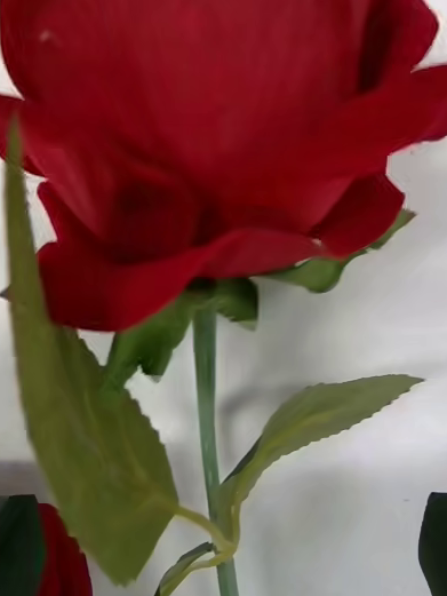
range offset the surface at [271, 403] behind the surface at [434, 0]	30 mm
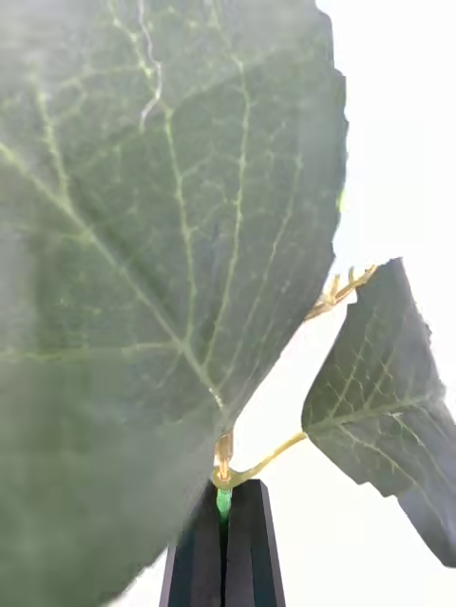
range offset the surface at [423, 273] behind the surface at [429, 586]	44 mm
